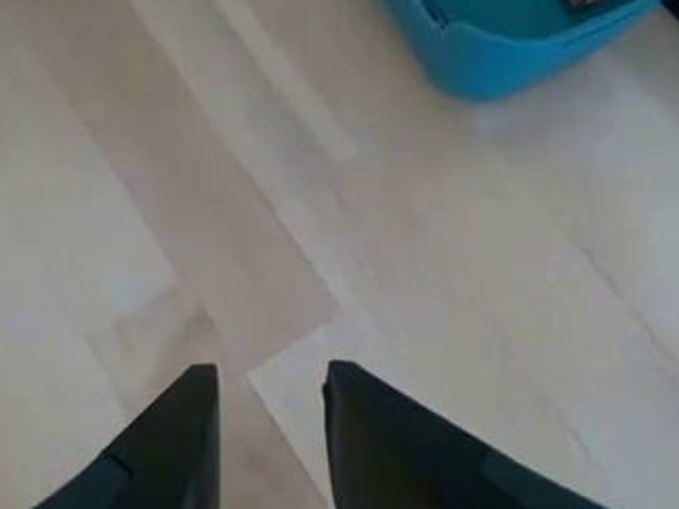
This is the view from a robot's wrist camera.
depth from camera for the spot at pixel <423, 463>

Maybe 7.4 cm.

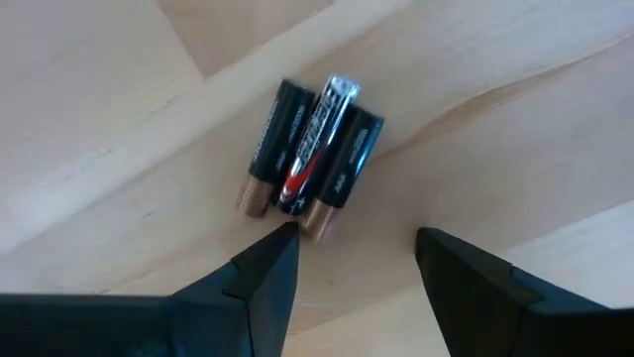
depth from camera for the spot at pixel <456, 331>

Maybe 7.8 cm.

